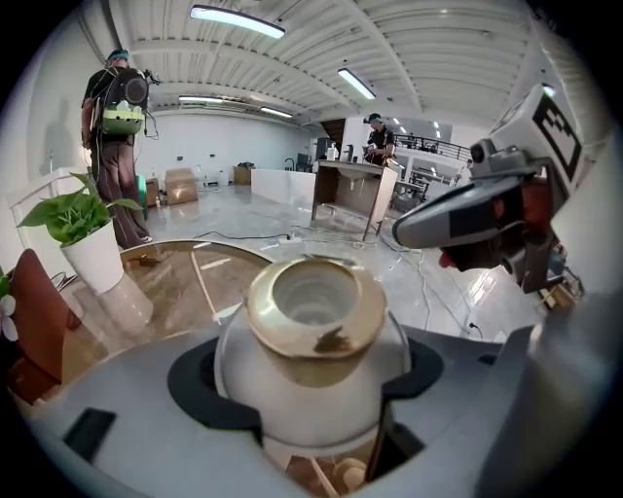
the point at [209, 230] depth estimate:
1.43 m
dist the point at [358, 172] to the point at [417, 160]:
10.45 m
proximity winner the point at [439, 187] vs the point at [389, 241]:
the point at [389, 241]
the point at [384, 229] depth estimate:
2.11 m
